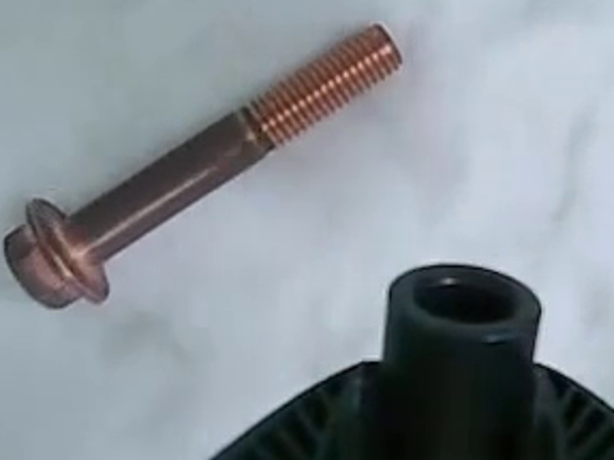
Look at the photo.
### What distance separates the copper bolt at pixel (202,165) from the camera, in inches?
Estimated at 7 inches.

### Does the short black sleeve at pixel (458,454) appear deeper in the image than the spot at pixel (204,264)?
Nope.

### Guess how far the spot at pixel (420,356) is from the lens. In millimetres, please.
Approximately 118 millimetres.

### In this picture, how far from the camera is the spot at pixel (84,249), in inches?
Roughly 7 inches.

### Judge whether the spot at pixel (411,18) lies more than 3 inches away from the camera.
Yep.

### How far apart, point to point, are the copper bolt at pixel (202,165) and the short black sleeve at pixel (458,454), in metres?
About 0.07 metres apart.

